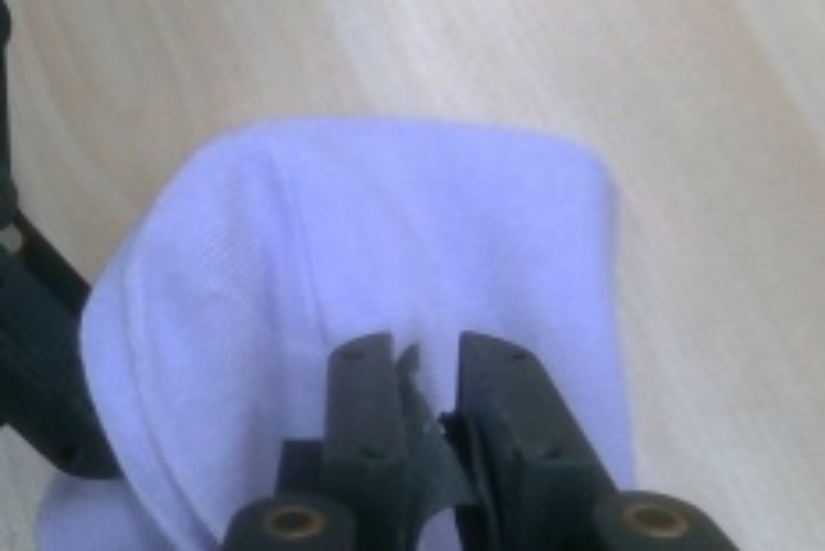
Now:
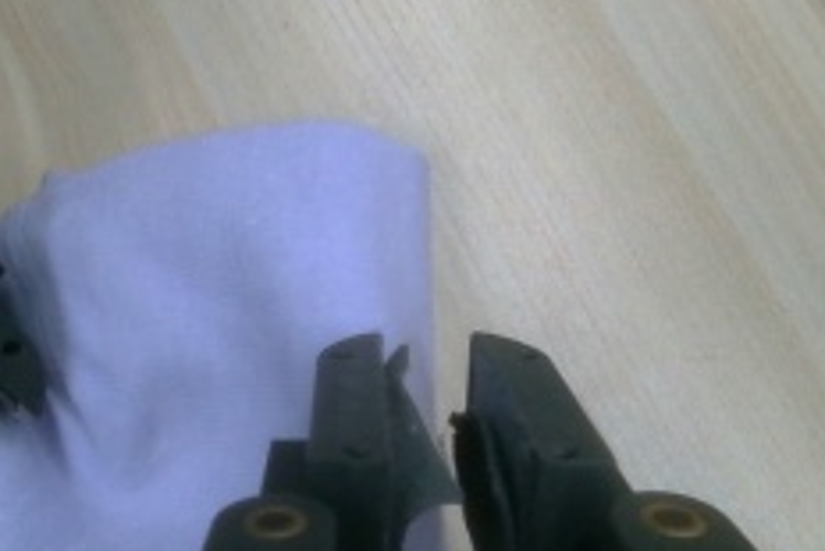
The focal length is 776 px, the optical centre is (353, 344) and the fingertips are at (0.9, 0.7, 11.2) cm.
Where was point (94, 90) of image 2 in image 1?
[259, 84]
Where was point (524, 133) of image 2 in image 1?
[678, 149]
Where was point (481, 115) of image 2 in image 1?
[637, 130]
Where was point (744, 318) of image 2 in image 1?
out of view
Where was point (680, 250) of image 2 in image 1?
out of view
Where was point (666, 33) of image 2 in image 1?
[819, 59]
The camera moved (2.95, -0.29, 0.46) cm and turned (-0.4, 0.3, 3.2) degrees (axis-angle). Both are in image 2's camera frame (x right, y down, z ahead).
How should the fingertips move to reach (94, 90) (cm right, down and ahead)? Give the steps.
Match in image 1: (259, 84)
Lens distortion: small
Corrected for the turn = (259, 84) rotated by (0.4, -0.3, -3.2) degrees = (240, 84)
Parallax in x = 240 − 94 = 146 px
Pixels from centre = 240 − 353 = -113 px
Depth = (focal length × move right − pixels from centre × move ahead) / parallax = (776 × 2.95 − (-113) × 0.46) / 146 = (2289.2 − (-51.98)) / 146 = 2341.18 / 146 = 16.0 cm
Right of the camera = (x − centre x) × depth / focal length = (94 − 353) × 16.0 / 776 = -5.3 cm
Down from the camera = (y − centre y) × depth / focal length = (90 − 344) × 16.0 / 776 = -5.2 cm
Offset = (right, down, depth) − fingertips = (-5.3, -5.2, 16.0) − (0.9, 0.7, 11.2) = (-6.2, -5.9, 4.8) cm
Between the fingers? no
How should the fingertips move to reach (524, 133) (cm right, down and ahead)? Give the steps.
Match in image 1: (678, 149)
Lens distortion: small
Corrected for the turn = (678, 149) rotated by (0.4, -0.3, -3.2) degrees = (662, 126)
Parallax in x = 662 − 524 = 138 px
Pixels from centre = 662 − 353 = 309 px
Depth = (focal length × move right − pixels from centre × move ahead) / parallax = (776 × 2.95 − 309 × 0.46) / 138 = (2289.2 − 142.14) / 138 = 2147.06 / 138 = 15.6 cm
Right of the camera = (x − centre x) × depth / focal length = (524 − 353) × 15.6 / 776 = 3.4 cm
Down from the camera = (y − centre y) × depth / focal length = (133 − 344) × 15.6 / 776 = -4.2 cm
Offset = (right, down, depth) − fingertips = (3.4, -4.2, 15.6) − (0.9, 0.7, 11.2) = (2.5, -4.9, 4.4) cm
Between the fingers? no
